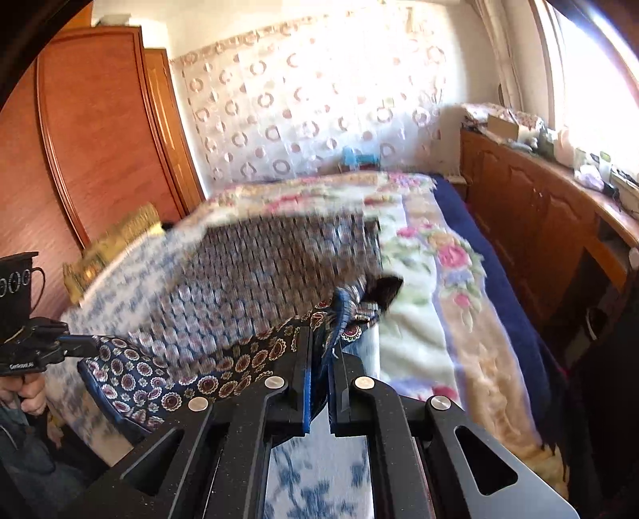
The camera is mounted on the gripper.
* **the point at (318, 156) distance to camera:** 193.8 cm
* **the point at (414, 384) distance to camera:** 42.1 cm
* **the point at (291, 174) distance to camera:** 206.5 cm
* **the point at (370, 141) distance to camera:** 178.1 cm
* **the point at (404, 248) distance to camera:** 74.6 cm
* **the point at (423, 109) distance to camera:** 151.5 cm
